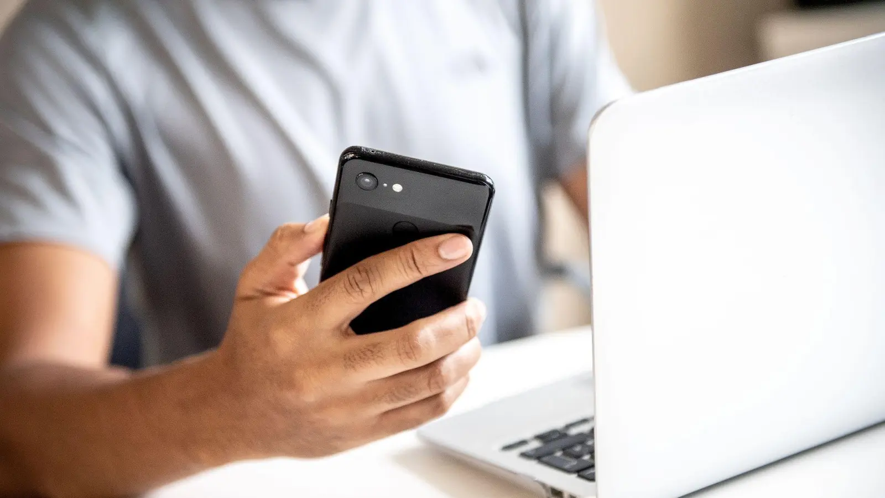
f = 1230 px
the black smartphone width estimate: 68 mm.
